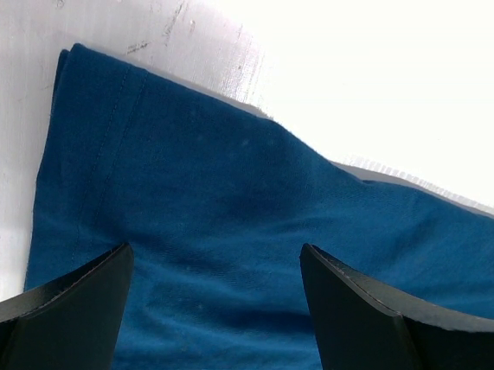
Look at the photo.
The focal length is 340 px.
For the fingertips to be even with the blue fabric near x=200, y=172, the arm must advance 1 in.
